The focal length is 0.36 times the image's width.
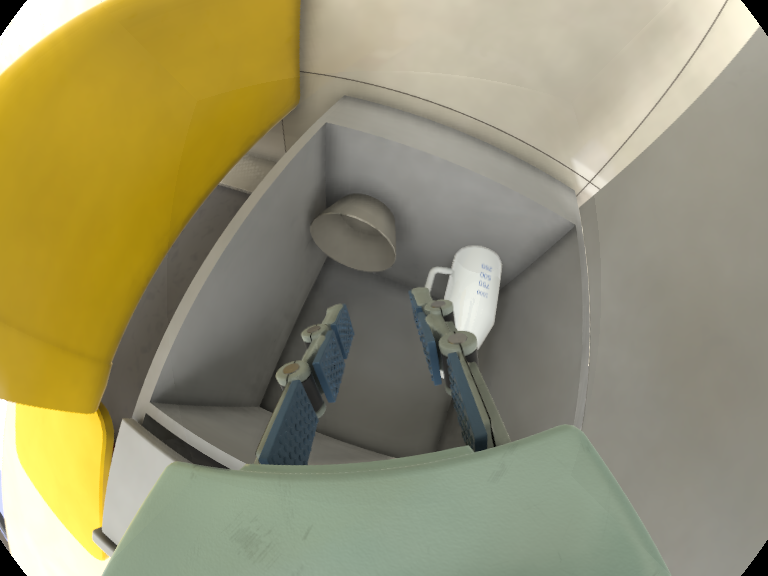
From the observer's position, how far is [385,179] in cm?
43.1

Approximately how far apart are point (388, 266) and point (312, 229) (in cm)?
16.0

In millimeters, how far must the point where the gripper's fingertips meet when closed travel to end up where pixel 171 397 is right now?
243

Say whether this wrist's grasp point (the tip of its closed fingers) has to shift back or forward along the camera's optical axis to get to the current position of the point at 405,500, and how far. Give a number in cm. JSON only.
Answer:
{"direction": "back", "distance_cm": 13.5}

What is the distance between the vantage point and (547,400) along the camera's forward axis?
29.7cm

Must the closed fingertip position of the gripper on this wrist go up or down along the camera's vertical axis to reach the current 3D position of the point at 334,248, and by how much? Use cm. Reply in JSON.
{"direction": "up", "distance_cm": 10.5}

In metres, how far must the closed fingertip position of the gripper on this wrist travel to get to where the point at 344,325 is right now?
0.023

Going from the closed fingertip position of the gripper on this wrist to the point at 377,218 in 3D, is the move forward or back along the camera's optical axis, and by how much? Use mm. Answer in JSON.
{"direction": "forward", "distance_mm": 277}

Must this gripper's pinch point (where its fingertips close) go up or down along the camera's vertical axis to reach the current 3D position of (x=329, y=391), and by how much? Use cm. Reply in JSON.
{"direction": "down", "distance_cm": 2.5}

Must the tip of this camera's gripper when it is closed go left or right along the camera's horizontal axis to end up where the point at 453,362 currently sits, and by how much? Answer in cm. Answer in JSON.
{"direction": "right", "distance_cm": 2.8}

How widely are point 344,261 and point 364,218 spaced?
0.533ft

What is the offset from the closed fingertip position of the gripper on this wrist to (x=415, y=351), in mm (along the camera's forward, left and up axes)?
(491, -79, -131)

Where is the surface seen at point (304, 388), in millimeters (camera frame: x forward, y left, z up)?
(110, 34, -43)

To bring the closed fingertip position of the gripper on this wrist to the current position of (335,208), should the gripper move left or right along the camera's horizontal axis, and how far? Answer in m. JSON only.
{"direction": "left", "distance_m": 0.078}

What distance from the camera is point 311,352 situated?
129 millimetres

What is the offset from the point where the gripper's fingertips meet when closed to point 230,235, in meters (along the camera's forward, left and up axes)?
(0.090, 0.160, 0.079)

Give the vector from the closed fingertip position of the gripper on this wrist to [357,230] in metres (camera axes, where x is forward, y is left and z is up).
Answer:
(0.408, 0.054, 0.146)

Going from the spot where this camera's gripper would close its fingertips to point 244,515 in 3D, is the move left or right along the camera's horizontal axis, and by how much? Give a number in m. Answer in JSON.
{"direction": "left", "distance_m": 0.022}

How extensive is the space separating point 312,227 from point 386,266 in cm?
15.9

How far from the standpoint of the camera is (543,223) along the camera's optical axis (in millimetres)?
388
